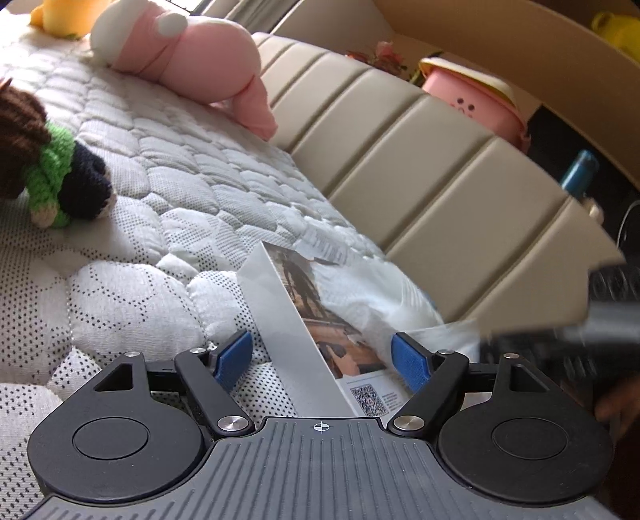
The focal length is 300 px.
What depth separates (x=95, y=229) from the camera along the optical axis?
5.24 inches

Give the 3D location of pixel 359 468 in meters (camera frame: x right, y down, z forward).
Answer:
(0.007, 0.038, 0.046)

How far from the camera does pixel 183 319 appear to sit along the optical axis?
0.136 meters

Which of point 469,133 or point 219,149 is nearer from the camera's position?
point 219,149

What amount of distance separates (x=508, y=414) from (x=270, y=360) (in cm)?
11.5

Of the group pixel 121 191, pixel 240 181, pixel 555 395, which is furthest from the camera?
pixel 240 181

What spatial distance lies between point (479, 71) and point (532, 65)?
33.8cm

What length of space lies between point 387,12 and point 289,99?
956 mm

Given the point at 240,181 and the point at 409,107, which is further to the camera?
the point at 409,107

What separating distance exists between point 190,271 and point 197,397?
0.370 feet

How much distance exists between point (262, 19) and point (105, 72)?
1.598m

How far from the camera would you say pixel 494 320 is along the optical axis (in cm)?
42.3

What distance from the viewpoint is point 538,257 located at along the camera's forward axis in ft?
1.291

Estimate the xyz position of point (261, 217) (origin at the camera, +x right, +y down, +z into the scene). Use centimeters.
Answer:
(-5.9, -4.7, 29.4)

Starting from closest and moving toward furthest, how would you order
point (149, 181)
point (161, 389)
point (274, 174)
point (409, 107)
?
point (161, 389)
point (149, 181)
point (274, 174)
point (409, 107)

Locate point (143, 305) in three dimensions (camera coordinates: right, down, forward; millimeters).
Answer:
(-84, 19, 123)

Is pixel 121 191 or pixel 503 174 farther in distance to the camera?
pixel 503 174

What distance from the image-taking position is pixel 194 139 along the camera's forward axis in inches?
13.85

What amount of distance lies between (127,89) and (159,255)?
1.275 feet

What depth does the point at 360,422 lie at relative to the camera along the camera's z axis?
0.061 metres

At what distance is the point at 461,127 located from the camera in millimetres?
491

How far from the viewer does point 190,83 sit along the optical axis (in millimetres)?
480

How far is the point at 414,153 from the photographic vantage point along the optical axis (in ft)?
1.755
